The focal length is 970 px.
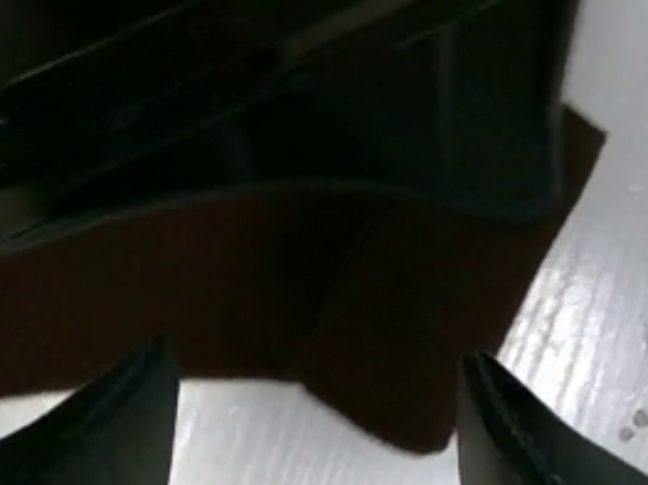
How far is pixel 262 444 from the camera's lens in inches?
9.45

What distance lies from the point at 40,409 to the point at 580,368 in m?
0.13

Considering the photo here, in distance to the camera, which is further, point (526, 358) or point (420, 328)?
point (526, 358)

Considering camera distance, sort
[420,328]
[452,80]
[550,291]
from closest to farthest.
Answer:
[452,80] → [420,328] → [550,291]

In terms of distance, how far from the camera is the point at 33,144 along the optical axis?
11.7 cm

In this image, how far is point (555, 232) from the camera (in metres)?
0.22

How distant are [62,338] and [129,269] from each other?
0.91 inches

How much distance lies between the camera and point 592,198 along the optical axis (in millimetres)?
232

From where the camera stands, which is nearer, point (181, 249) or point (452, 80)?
point (452, 80)

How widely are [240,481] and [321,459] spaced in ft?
0.07

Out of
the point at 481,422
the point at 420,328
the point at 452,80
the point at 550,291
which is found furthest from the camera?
the point at 550,291

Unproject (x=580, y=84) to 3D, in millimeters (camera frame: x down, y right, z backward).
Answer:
(-38, 61, -230)

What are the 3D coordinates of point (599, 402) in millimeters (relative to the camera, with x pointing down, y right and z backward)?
(40, 69, -237)

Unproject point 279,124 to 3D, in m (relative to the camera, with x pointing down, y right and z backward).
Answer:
(-0.018, -0.007, -0.152)

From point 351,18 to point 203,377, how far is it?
0.13 m

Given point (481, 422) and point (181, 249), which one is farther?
point (181, 249)

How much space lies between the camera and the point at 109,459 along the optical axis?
0.11 meters

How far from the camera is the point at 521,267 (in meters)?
0.22

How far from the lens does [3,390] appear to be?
0.761ft

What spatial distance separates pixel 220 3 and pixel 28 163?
1.18 inches

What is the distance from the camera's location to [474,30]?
152 millimetres

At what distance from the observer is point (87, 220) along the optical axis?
14.0 centimetres
